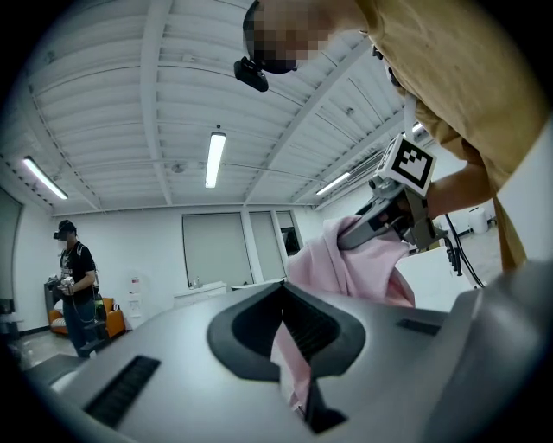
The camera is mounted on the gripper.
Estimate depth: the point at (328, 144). 2.382 meters
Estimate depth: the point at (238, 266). 3.171 meters
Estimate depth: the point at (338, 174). 3.594 meters
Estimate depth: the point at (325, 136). 2.137 meters
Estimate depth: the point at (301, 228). 4.546 meters
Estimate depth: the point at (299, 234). 4.438 meters
